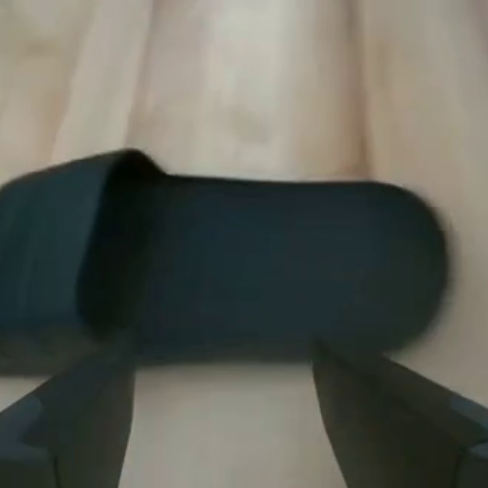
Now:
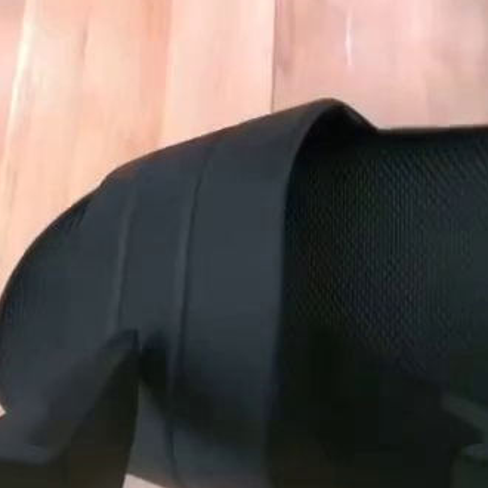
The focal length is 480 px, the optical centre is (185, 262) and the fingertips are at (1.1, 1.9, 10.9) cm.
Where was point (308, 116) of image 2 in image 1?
[113, 158]
